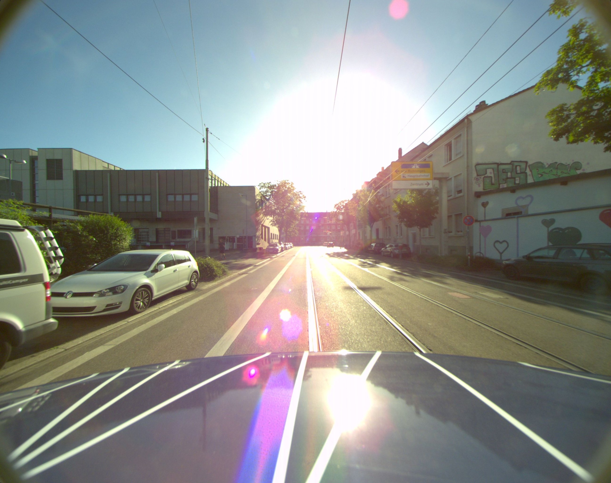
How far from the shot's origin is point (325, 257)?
21.9 metres

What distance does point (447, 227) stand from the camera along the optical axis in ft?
61.0

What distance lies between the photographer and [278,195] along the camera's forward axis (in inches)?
1495

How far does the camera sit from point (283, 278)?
401 inches

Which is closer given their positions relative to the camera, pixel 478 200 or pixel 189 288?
pixel 189 288

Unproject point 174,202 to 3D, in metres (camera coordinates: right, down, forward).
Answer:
(-21.62, -6.68, 35.08)

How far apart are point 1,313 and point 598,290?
42.1 feet

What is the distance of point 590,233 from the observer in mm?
9176

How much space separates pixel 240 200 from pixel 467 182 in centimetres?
3330

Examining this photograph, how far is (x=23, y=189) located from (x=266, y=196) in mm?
24501

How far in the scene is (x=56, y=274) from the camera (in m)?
3.48

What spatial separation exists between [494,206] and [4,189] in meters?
36.4

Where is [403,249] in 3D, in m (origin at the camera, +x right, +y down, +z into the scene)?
(9.36, 0.57, 20.69)

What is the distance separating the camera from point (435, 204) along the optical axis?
683 inches

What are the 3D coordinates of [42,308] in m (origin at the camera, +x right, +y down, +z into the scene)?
(-3.91, 0.96, 3.18)

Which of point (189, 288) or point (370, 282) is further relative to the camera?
point (370, 282)

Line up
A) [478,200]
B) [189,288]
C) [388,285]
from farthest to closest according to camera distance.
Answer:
[478,200] > [388,285] > [189,288]

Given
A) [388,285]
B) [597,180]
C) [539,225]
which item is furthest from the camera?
[539,225]

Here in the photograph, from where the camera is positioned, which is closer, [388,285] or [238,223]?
[388,285]

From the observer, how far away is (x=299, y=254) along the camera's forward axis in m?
27.3

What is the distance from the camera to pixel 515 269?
8575 mm

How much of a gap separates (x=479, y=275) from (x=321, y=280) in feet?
27.0

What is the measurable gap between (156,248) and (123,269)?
128ft
